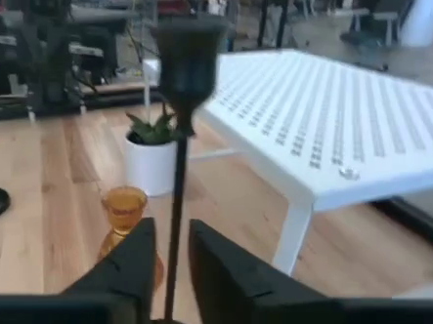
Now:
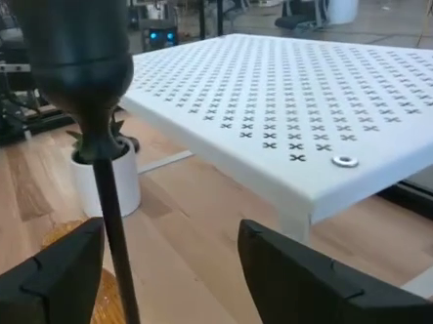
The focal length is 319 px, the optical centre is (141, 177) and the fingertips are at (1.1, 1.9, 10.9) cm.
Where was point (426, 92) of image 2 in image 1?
out of view
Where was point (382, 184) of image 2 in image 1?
[374, 195]
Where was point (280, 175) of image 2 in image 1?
[297, 175]
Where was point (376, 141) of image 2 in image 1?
[380, 164]
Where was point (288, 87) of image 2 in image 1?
[325, 110]
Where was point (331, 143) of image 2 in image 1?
[344, 159]
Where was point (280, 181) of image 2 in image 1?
[295, 179]
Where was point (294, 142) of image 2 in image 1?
[315, 154]
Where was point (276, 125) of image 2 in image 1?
[305, 139]
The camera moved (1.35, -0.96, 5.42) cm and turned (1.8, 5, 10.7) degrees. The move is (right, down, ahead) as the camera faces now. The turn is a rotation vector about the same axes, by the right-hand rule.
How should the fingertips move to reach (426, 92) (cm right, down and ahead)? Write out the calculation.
Same point in image 1: out of view, so can't triangulate
Depth: about 18.1 cm
Right of the camera: about 16.3 cm
Down from the camera: about -4.9 cm
Offset = (right, down, depth) - fingertips = (16.3, -4.9, 18.1) - (1.1, 1.9, 10.9) = (15.2, -6.8, 7.2) cm
If I closed now, would that point be between the fingertips? no
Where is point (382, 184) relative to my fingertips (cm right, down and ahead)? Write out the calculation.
Same point in image 1: (374, 195)
Lens distortion: small
Corrected for the turn = (374, 195) rotated by (-1.8, -5, -10.7) degrees = (334, 165)
Parallax in x = 334 - 382 = -48 px
Pixels from centre = 334 - 141 = 193 px
Depth = (focal length * move right - pixels from centre * move ahead) / parallax = (319 * 1.35 - 193 * 5.42) / (-48) = (430.65 - 1046.06) / (-48) = -615.41 / (-48) = 12.8 cm
Right of the camera = (x - centre x) * depth / focal length = (382 - 141) * 12.8 / 319 = 9.7 cm
Down from the camera = (y - centre y) * depth / focal length = (184 - 177) * 12.8 / 319 = 0.3 cm
Offset = (right, down, depth) - fingertips = (9.7, 0.3, 12.8) - (1.1, 1.9, 10.9) = (8.6, -1.6, 1.9) cm
If I closed now, would that point be between the fingertips? no
